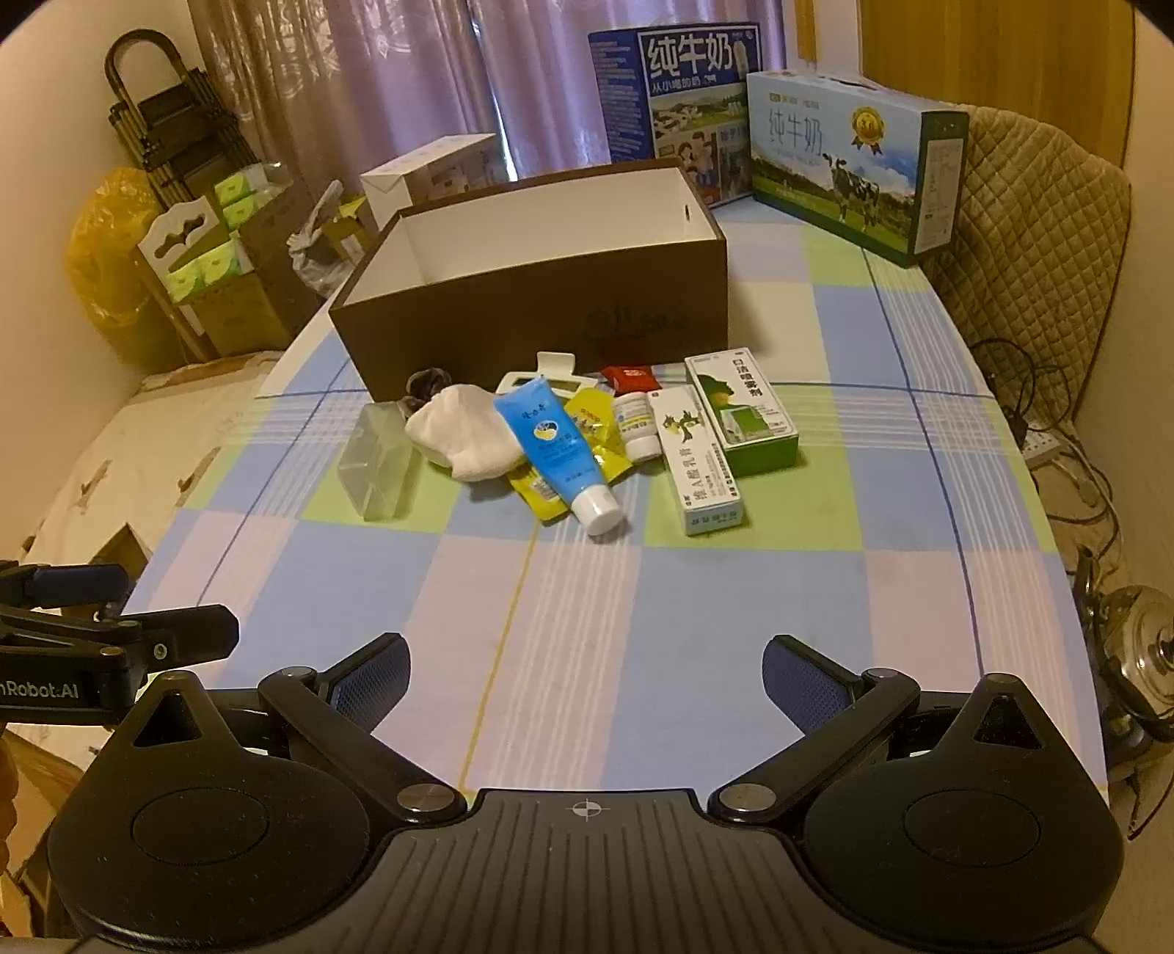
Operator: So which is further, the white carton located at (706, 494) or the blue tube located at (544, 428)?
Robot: blue tube
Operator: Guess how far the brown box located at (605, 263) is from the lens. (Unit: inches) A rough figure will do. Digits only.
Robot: 16
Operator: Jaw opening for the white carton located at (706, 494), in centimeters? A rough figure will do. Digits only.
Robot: 4
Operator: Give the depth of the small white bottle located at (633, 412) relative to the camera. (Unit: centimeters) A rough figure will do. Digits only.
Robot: 39
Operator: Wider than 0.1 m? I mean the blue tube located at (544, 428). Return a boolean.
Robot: false
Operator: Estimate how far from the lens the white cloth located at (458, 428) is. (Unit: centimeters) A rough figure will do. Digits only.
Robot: 40
